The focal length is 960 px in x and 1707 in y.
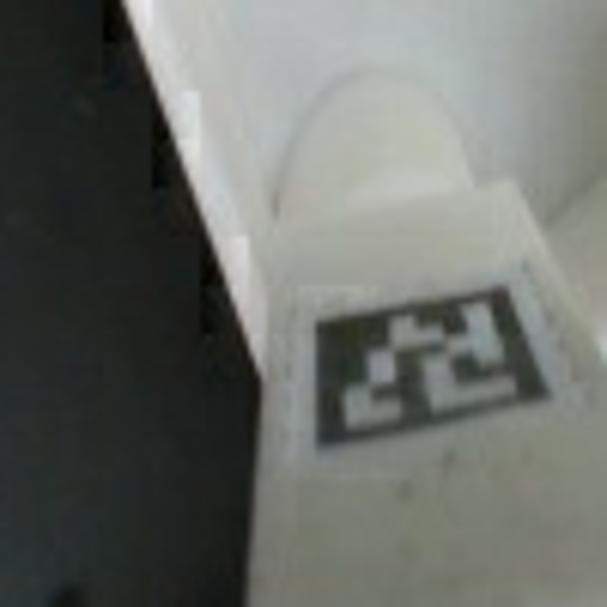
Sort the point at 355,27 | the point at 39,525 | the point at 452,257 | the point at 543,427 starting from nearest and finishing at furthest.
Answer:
the point at 543,427 < the point at 452,257 < the point at 355,27 < the point at 39,525

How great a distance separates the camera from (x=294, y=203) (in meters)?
0.15

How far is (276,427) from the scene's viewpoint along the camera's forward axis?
0.09 meters

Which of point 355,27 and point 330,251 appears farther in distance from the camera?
point 355,27

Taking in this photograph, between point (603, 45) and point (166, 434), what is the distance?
8.2 centimetres

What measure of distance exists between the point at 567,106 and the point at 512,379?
7.7cm

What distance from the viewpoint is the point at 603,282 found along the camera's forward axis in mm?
144

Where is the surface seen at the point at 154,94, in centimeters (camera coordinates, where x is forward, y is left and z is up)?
(15.3, 2.4, 1.9)

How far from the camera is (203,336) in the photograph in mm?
164

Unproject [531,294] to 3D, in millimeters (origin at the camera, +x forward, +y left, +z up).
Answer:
(96, -23, 0)

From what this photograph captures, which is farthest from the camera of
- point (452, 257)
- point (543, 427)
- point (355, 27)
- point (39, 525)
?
point (39, 525)

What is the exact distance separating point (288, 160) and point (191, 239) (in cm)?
1.8

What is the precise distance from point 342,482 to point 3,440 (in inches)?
4.10

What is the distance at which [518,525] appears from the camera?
0.226 feet

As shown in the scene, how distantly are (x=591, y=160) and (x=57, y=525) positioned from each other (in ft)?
0.32

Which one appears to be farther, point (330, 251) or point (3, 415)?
point (3, 415)

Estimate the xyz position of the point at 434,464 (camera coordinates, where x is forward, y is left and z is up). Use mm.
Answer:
(76, -10, -7)

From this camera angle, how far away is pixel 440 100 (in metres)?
0.15

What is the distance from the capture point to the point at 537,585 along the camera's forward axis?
64mm

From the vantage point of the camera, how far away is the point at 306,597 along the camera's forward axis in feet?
0.22

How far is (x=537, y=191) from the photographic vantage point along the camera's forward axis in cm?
15.8

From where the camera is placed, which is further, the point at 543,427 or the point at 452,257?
the point at 452,257

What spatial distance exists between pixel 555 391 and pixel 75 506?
0.11 m
